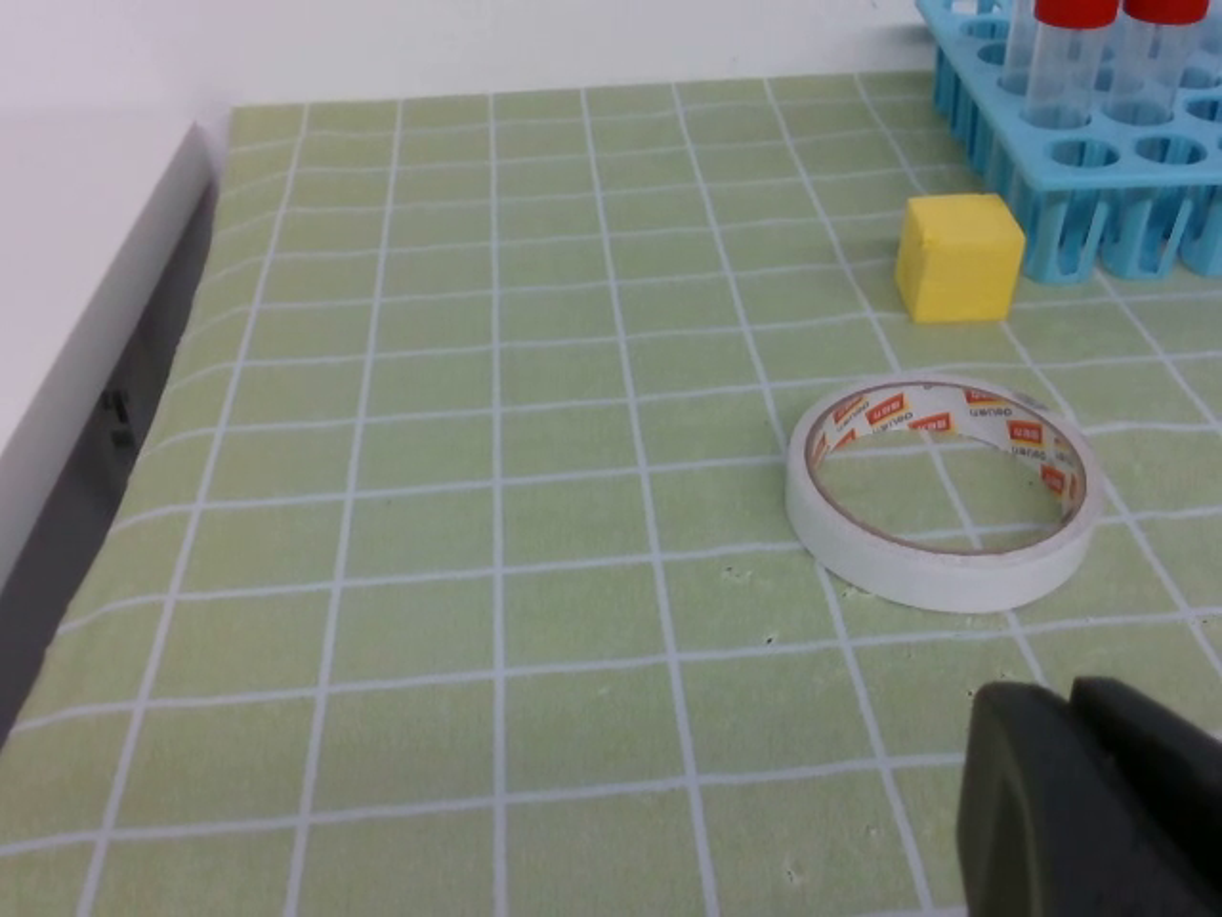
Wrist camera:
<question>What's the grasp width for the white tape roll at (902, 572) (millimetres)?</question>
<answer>Roughly 92 millimetres</answer>
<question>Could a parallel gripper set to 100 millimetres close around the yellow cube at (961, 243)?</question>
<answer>Yes</answer>
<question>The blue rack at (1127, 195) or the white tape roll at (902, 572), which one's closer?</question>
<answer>The white tape roll</answer>
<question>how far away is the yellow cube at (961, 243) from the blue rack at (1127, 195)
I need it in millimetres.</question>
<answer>Roughly 74 millimetres</answer>
